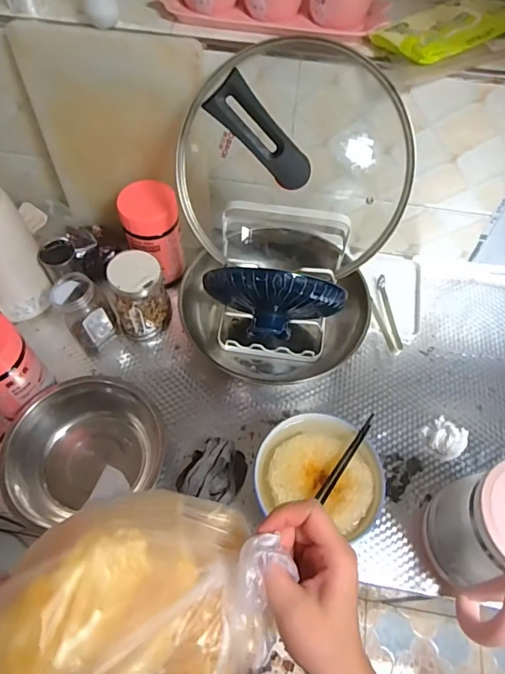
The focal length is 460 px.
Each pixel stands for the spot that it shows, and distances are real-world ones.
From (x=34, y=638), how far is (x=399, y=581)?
1.746 ft

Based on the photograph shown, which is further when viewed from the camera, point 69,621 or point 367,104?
point 367,104

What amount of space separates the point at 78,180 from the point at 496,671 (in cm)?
157.2

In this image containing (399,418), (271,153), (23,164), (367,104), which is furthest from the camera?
(23,164)

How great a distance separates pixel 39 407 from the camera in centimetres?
69.5

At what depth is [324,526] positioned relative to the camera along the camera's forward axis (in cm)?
32.1

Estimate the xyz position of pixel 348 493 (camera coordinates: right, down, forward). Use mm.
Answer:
(128, 208, 616)

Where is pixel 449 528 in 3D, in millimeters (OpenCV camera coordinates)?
(263, 255, 618)

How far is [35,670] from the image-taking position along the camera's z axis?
0.236m

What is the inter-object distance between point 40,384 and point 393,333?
1.920ft

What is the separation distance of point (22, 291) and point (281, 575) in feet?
2.203

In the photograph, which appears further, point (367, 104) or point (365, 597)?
point (365, 597)

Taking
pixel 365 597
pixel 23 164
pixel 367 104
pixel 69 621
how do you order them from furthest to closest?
1. pixel 365 597
2. pixel 23 164
3. pixel 367 104
4. pixel 69 621

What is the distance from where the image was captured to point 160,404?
76.9 cm

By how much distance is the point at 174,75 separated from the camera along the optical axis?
0.668 meters

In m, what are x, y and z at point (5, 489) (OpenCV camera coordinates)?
(-0.331, 0.204, 0.622)

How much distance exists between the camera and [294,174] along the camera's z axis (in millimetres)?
596

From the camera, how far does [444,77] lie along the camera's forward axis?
0.617m

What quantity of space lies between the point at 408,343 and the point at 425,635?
3.050ft

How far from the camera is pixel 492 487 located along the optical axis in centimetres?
51.3

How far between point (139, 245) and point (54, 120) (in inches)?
9.48

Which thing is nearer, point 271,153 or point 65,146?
point 271,153

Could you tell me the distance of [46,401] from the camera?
27.50 inches
